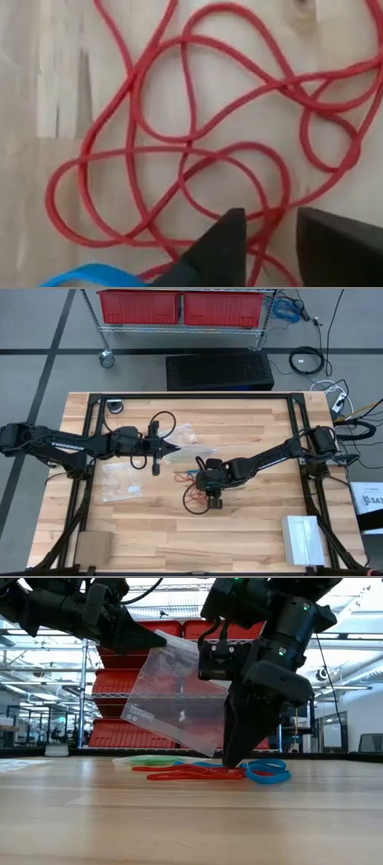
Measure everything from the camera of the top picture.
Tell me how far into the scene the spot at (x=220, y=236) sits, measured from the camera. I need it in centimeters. 8.2
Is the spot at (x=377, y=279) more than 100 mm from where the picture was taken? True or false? False.
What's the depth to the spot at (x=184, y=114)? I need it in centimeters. 12.1
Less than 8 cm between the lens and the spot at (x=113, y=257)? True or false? False.
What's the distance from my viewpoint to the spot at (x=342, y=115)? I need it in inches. 4.6
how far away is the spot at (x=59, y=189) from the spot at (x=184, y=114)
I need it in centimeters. 4.4
